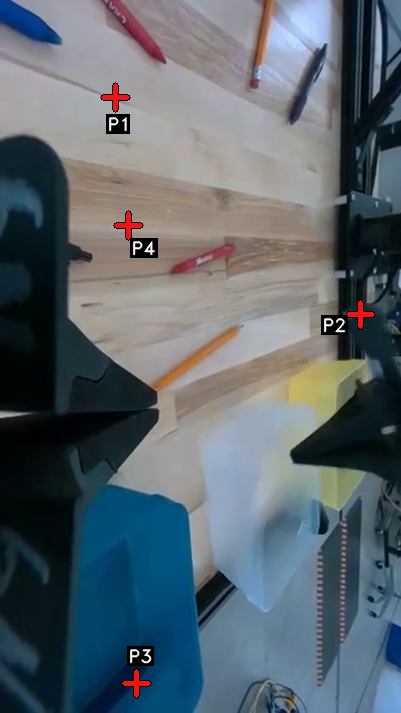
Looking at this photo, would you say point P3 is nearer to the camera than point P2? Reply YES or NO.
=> NO
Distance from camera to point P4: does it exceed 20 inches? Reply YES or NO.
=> NO
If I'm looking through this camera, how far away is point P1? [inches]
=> 9.8 inches
